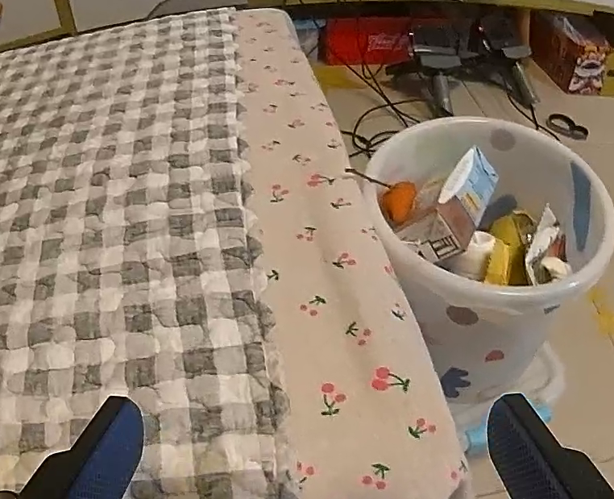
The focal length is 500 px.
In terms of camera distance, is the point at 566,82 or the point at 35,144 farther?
the point at 566,82

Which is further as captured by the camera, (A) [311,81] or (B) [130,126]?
(A) [311,81]

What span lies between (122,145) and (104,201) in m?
0.069

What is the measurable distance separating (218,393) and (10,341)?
0.132 meters

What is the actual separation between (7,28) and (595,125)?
1.274m

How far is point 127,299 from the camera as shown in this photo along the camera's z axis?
0.261 m

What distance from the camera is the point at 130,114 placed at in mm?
398

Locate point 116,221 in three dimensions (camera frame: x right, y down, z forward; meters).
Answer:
(-0.124, -0.019, 0.307)

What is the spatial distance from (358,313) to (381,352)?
2.6cm

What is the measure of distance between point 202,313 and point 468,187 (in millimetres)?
202

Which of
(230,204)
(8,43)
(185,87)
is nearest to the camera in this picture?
(230,204)

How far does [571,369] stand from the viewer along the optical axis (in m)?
0.556

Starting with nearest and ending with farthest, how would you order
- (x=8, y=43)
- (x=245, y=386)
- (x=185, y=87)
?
(x=245, y=386)
(x=185, y=87)
(x=8, y=43)

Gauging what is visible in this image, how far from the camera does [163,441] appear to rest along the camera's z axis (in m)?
0.203

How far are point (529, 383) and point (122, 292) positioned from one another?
1.176ft

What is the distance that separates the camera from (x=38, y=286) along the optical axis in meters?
0.270

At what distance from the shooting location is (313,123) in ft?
1.244

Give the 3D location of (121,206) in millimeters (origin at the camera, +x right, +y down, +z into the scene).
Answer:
(-124, -29, 315)

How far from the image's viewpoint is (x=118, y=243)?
0.292 metres

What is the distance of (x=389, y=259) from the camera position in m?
0.286

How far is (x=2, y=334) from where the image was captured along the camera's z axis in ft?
0.811

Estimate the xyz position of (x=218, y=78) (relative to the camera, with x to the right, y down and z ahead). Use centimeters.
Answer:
(-8.0, -15.5, 42.9)

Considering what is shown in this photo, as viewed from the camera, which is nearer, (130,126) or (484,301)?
(484,301)
